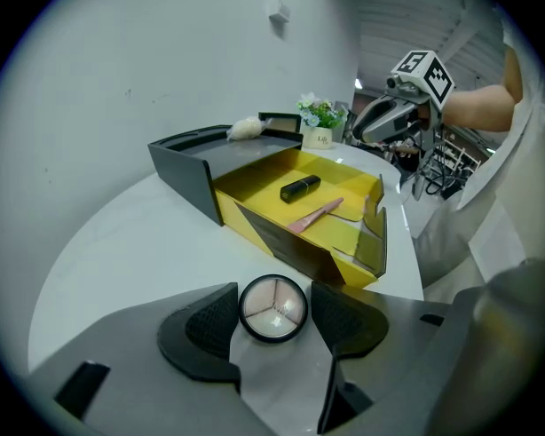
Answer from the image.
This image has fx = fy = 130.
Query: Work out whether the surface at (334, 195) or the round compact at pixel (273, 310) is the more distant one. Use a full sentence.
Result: As for the surface at (334, 195) and the round compact at pixel (273, 310), the farther away is the surface at (334, 195).
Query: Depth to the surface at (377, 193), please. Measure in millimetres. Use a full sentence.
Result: The camera sees the surface at (377, 193) at a depth of 156 millimetres.
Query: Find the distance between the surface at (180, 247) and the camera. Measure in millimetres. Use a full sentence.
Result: From the lens, the surface at (180, 247) is about 133 millimetres away.
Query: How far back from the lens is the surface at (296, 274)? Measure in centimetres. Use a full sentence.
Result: The camera is separated from the surface at (296, 274) by 11.8 centimetres.
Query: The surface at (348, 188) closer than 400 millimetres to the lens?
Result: yes
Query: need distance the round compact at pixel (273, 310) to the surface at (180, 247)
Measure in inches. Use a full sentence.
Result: The Euclidean distance from the round compact at pixel (273, 310) to the surface at (180, 247) measures 4.7 inches.
